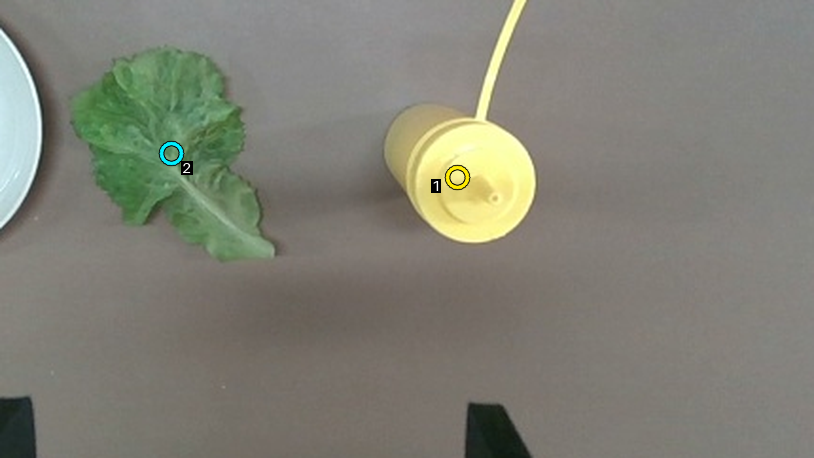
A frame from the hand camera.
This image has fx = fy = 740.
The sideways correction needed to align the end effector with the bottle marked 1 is 87mm right.
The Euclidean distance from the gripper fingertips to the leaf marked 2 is 366mm.
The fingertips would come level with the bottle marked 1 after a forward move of 201mm.
